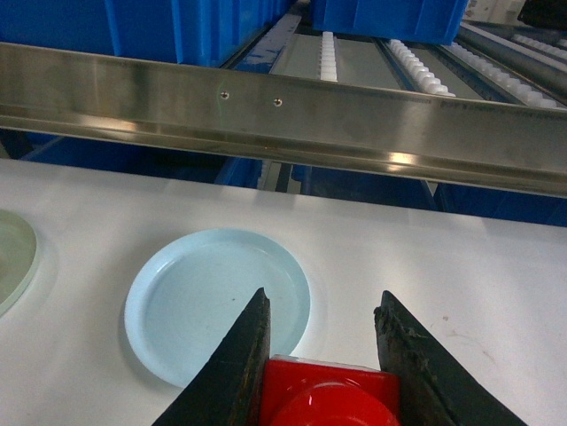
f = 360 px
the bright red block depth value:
3 inches.
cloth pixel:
Can't see any cloth.
